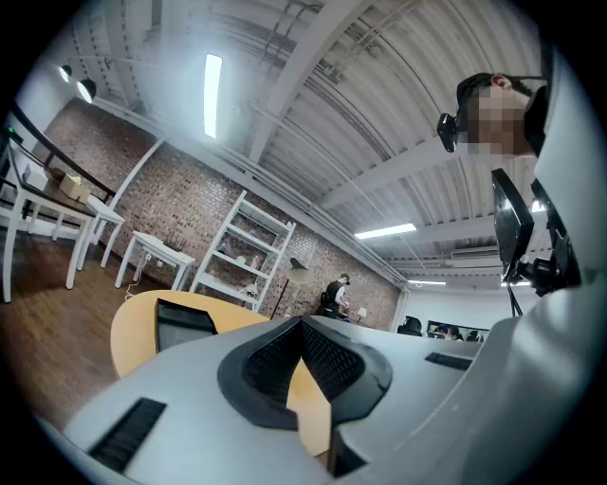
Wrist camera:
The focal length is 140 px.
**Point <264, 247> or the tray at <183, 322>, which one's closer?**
tray at <183, 322>

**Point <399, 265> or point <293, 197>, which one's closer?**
point <293, 197>

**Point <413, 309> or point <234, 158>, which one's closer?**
point <234, 158>

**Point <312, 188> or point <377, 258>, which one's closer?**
point <312, 188>

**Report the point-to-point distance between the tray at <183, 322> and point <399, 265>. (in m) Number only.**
5.10

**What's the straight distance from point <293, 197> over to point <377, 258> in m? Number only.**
2.93

